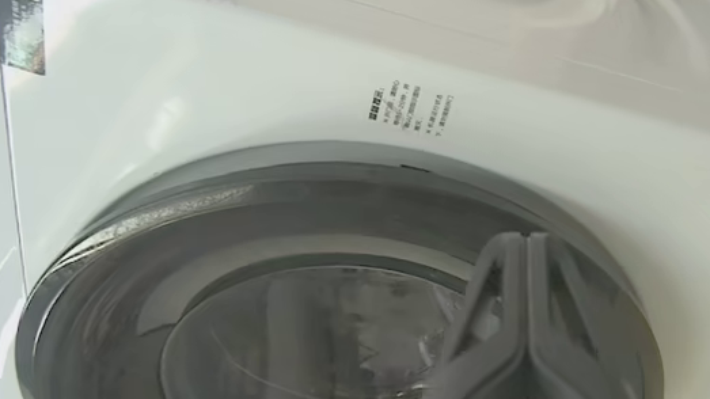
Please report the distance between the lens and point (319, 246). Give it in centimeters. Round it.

The depth is 43 cm.

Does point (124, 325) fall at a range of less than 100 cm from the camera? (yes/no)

yes

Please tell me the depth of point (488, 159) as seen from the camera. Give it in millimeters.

It's roughly 399 mm from the lens.

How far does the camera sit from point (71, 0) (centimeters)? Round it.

I'd say 38 cm.

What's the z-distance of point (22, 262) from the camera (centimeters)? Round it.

50 cm, roughly.

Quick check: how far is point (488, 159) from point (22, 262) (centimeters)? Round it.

Close to 32 cm.

